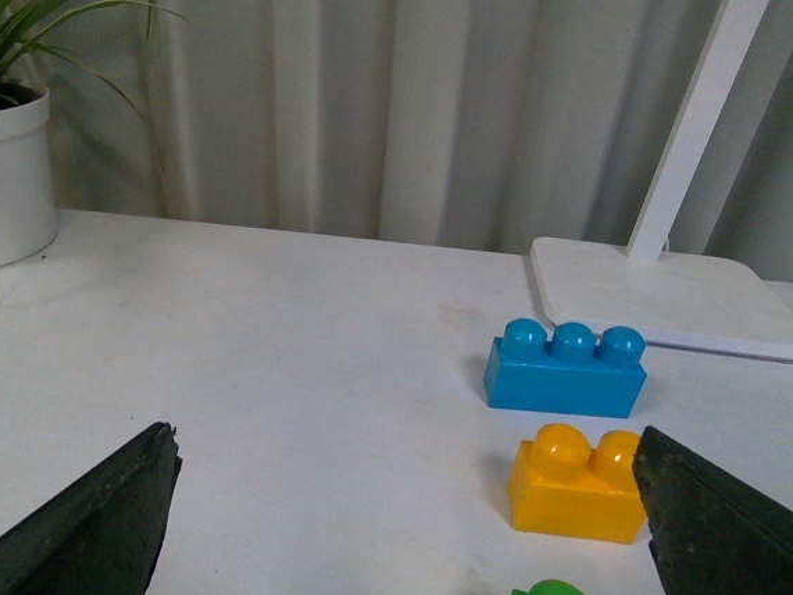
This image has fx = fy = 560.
Input: Estimate how far the block @ (565, 374) sits to the left or right of the gripper tips. Report lengths in cm.
Output: Right 13.0 cm
Input: Along the approach direction, how far is the block @ (565, 374) past the fingertips? Report lengths in cm.
Output: Approximately 21.7 cm
